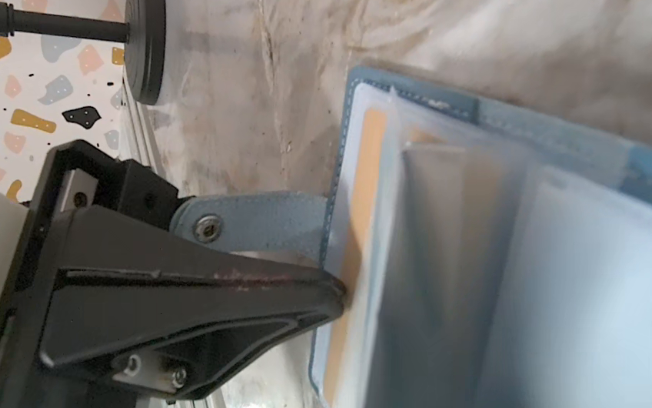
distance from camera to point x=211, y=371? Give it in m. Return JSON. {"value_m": 0.17}
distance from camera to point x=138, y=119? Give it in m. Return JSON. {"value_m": 0.54}
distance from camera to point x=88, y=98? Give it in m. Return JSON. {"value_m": 0.65}
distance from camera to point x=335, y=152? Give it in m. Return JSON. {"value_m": 0.17}
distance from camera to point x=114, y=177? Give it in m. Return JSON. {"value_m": 0.19}
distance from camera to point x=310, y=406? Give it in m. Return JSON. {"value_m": 0.19}
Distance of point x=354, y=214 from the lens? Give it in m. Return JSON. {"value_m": 0.14}
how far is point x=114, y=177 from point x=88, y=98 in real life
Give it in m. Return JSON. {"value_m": 0.52}
